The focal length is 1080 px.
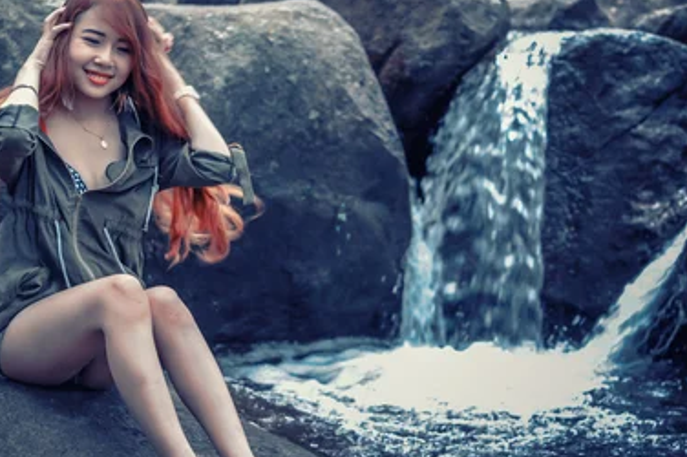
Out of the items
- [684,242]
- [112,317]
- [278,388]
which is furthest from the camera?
[684,242]

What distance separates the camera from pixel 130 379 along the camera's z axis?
3017 mm

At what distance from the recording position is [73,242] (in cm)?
335

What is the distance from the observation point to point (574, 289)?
6108 millimetres

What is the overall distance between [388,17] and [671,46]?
1.71 m

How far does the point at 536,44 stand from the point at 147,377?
4317 mm

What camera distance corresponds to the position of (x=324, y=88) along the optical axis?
5.94 m

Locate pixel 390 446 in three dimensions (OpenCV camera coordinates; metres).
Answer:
(0.18, 0.84, 4.20)

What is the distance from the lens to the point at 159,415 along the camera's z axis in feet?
9.82

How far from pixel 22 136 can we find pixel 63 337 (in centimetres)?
62

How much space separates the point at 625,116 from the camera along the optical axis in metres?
6.40

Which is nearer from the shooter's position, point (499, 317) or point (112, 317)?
point (112, 317)

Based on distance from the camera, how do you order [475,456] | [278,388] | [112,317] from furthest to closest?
[278,388], [475,456], [112,317]

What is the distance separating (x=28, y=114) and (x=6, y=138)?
4.9 inches

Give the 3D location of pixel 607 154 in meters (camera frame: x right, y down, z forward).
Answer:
(1.52, -0.43, 6.33)

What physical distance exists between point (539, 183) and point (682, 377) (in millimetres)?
1490

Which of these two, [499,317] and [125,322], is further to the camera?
[499,317]

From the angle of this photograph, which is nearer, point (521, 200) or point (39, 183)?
point (39, 183)

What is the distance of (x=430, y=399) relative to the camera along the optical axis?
496 cm

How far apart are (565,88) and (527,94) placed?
0.73ft

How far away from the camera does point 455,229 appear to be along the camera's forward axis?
6510 millimetres

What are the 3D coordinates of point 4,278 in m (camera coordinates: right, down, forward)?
(-1.06, 0.16, 3.35)

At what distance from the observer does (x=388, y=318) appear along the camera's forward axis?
610cm
